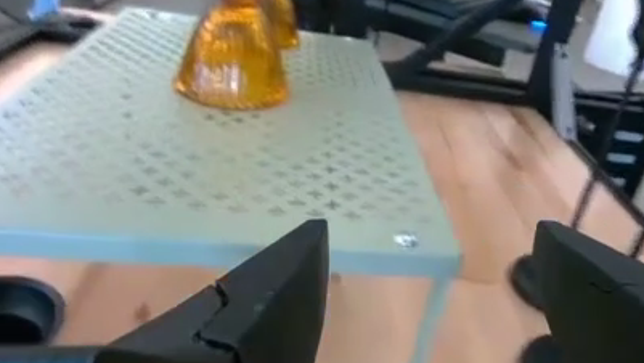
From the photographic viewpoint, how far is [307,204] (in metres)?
0.23

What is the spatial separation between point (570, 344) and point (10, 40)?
0.71 m

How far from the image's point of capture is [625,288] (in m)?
0.07

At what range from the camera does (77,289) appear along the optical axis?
0.34 meters

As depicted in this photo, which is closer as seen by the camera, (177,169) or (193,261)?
(193,261)

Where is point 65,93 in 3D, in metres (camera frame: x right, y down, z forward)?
(-0.133, -0.046, 0.286)

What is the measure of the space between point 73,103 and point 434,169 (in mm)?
350

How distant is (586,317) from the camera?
8.1 centimetres

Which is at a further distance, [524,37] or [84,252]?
[524,37]

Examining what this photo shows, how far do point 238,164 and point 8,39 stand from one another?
531 mm

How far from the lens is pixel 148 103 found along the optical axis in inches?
11.29

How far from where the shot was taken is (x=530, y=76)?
713mm

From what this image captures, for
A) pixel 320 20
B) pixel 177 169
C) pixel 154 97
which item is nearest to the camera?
pixel 177 169

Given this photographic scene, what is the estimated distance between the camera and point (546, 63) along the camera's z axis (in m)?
0.69

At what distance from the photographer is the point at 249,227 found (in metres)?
0.21

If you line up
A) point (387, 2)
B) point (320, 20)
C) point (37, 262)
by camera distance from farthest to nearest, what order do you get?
point (387, 2), point (320, 20), point (37, 262)

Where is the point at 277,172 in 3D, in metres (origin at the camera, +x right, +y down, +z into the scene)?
(-0.020, -0.004, 0.245)

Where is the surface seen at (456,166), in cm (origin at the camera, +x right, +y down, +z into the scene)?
(14.4, -1.6, 54.0)

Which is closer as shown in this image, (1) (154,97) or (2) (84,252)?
(2) (84,252)

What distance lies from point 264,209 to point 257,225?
11 millimetres

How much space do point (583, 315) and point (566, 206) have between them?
0.46m

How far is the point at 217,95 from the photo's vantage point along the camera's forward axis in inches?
11.55

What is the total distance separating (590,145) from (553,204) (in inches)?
11.65
